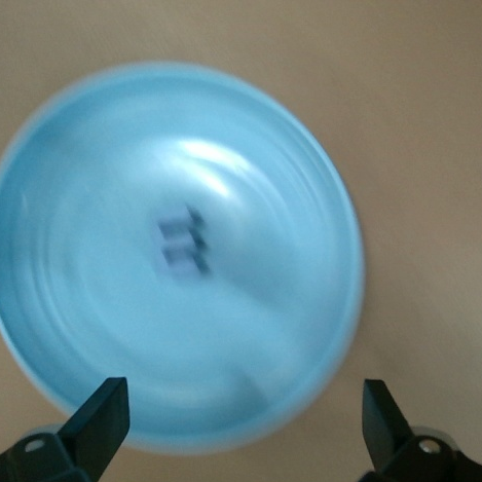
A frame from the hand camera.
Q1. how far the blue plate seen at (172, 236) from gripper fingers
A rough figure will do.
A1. about 9 centimeters

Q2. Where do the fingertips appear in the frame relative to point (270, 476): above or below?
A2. above

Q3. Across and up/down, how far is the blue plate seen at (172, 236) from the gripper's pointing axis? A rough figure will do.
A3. 4 centimeters left and 7 centimeters up

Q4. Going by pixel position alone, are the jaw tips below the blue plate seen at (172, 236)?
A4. yes

